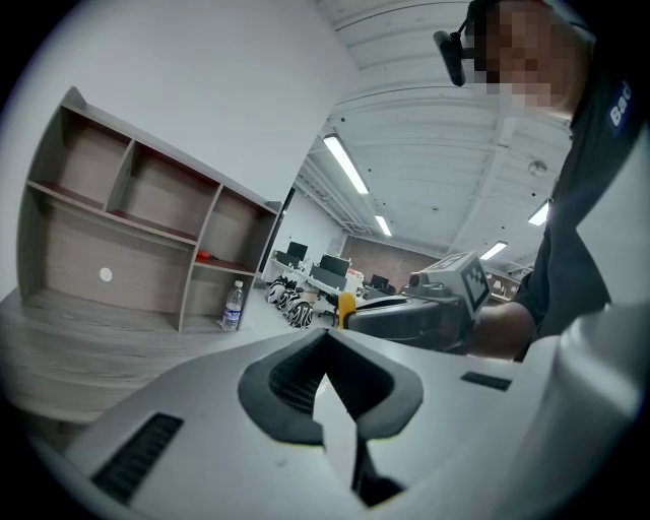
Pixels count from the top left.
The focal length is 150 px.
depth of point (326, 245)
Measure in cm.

520.1

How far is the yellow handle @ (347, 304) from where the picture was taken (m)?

0.156

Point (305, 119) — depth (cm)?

68.4

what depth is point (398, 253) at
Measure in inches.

181.9

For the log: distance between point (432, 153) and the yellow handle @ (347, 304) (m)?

2.456

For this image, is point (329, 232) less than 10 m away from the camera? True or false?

true

